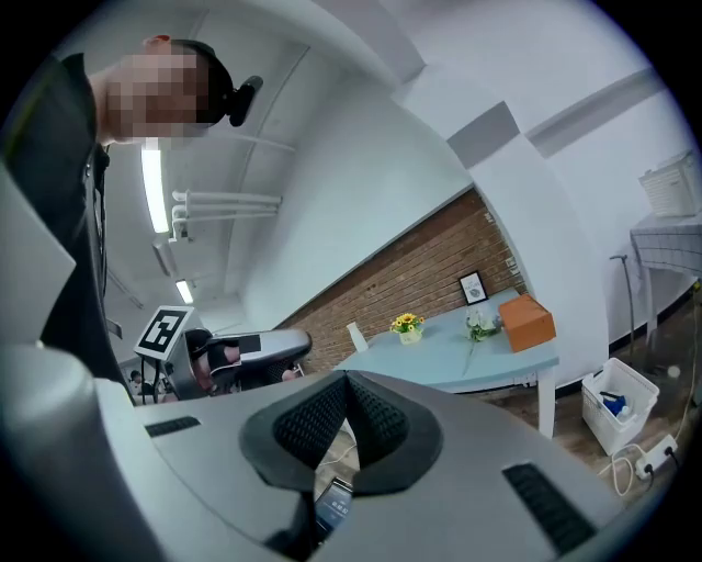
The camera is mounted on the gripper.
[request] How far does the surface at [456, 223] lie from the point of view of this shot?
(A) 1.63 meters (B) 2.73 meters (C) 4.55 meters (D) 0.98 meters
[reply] D
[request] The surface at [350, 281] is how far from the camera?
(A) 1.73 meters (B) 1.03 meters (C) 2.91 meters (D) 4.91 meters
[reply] A
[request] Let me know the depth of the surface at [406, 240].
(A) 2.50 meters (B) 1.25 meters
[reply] B
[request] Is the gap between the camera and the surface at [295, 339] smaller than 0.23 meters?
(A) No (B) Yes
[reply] B
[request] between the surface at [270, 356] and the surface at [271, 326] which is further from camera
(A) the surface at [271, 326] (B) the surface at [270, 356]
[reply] A
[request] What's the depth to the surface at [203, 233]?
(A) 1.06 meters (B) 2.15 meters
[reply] B
